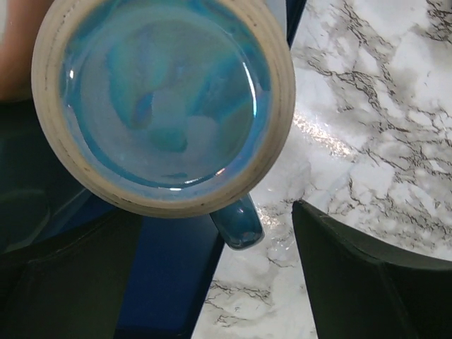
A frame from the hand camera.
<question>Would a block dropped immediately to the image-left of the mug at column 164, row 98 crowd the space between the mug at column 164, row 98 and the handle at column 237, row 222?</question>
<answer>no</answer>
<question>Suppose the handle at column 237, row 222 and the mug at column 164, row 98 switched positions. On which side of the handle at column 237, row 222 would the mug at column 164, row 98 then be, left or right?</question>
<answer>right</answer>
